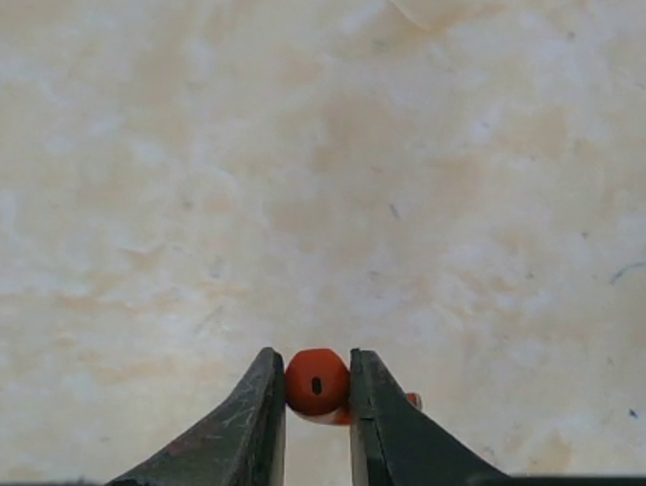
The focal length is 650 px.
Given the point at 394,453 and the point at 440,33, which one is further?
the point at 440,33

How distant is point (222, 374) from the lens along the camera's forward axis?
309mm

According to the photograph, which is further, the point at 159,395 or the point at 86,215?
the point at 86,215

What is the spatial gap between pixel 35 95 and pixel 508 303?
0.281 meters

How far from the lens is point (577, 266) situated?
27.1 cm

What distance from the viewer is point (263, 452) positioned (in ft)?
0.282

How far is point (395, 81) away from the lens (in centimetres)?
31.0

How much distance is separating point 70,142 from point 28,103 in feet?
0.130

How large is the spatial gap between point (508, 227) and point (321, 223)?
0.281 ft

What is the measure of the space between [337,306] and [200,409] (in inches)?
3.28

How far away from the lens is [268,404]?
107mm

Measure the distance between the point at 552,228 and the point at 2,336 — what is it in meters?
0.286

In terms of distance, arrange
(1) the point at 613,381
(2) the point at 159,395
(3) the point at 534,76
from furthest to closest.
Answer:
(2) the point at 159,395, (3) the point at 534,76, (1) the point at 613,381

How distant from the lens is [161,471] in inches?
3.10

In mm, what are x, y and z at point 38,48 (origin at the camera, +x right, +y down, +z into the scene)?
(-162, -110, 376)

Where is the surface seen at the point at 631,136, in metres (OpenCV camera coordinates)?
(0.132, -0.045, 0.274)

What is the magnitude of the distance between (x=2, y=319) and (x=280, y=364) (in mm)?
276

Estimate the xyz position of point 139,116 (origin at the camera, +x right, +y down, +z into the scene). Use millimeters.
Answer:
(-97, -66, 348)

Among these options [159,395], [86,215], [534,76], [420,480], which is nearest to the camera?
[420,480]

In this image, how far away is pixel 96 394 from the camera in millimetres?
326

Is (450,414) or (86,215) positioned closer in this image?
(450,414)

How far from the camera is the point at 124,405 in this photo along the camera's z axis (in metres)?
0.321

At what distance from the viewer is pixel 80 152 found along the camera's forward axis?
1.166 feet
